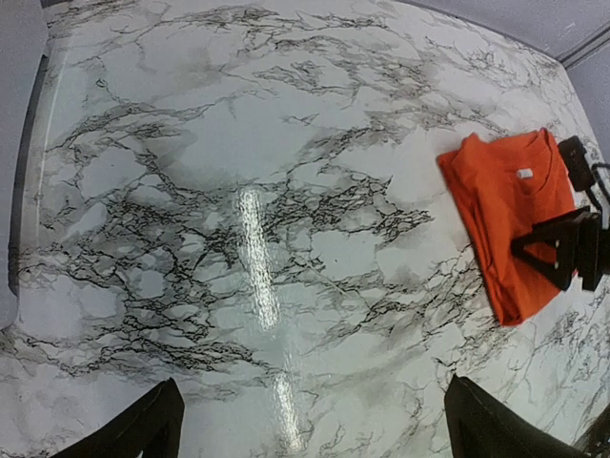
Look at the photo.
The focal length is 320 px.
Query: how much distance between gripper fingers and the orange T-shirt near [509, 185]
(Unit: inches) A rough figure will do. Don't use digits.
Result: fourteen inches
